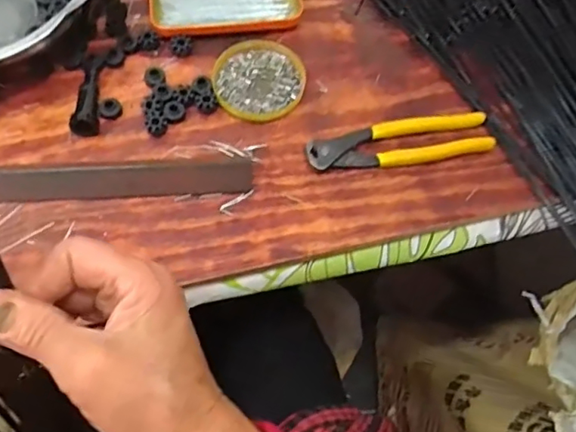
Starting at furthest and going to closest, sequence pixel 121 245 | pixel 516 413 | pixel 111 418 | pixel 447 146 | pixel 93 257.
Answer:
pixel 516 413 → pixel 447 146 → pixel 121 245 → pixel 93 257 → pixel 111 418

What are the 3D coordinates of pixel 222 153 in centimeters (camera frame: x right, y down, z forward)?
(-5.8, -5.5, 50.4)

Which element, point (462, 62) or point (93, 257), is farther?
point (462, 62)

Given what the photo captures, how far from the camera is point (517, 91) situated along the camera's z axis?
531 millimetres

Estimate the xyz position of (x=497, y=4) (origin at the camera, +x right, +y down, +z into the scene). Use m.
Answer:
(0.201, -0.203, 0.546)

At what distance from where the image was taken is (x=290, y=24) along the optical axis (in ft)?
1.826

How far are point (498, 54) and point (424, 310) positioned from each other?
29.70 inches

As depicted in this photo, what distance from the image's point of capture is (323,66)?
1.786 ft

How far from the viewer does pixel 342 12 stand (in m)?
0.578

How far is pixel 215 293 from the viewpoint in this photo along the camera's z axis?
0.471 meters

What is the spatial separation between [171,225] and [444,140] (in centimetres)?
25.4

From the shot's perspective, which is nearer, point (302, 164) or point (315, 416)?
point (302, 164)

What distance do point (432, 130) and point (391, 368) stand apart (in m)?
0.686

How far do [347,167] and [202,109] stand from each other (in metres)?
0.142

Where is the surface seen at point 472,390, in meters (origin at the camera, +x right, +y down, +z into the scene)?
(0.265, 0.251, 0.815)

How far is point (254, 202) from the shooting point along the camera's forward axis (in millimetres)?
480

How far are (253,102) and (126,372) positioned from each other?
33.1cm

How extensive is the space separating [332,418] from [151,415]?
1.171ft

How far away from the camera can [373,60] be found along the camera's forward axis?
0.555 meters

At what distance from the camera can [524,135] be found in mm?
524

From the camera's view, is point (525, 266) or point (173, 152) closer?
point (173, 152)

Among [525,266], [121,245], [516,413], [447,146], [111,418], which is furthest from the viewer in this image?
[525,266]

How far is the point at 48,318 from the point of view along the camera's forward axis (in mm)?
253
